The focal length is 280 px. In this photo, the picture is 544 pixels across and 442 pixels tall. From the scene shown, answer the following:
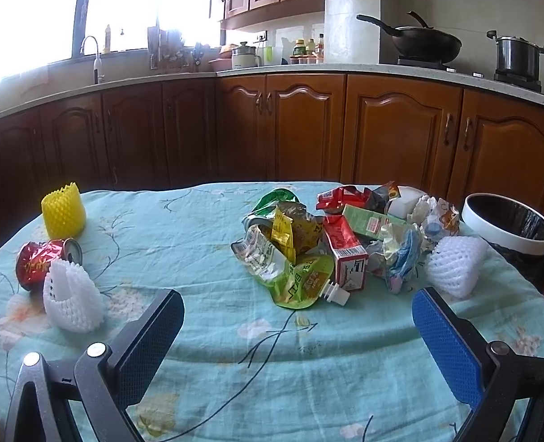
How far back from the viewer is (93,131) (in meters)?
1.118

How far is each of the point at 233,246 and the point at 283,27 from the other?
6.318 ft

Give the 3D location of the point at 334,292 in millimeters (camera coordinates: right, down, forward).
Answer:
(59, 70, 258)

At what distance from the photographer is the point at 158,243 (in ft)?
1.205

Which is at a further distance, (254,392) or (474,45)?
(474,45)

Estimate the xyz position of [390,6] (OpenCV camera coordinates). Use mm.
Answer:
(558, -1061, 973)

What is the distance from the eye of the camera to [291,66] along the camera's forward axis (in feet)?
3.567

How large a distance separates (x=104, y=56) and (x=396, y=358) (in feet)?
6.544

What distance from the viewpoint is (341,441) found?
0.137 metres

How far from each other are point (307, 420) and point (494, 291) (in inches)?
9.73

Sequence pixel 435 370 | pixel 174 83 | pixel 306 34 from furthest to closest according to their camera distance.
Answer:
pixel 306 34 → pixel 174 83 → pixel 435 370

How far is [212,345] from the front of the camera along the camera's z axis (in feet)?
0.712

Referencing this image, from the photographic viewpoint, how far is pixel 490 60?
847 millimetres

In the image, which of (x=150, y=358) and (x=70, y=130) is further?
(x=70, y=130)

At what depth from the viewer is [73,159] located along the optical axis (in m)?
1.088

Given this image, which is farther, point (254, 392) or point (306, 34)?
point (306, 34)

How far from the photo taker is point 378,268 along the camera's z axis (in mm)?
287

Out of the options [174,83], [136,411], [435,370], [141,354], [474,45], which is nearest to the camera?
[141,354]

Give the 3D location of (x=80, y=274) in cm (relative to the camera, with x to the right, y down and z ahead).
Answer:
(-18.8, 5.4, 22.0)

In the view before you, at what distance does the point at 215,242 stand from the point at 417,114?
810 millimetres

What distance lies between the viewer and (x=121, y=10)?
1327mm

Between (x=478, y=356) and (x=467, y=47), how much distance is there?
4.979 ft

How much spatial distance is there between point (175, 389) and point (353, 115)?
1.040 metres
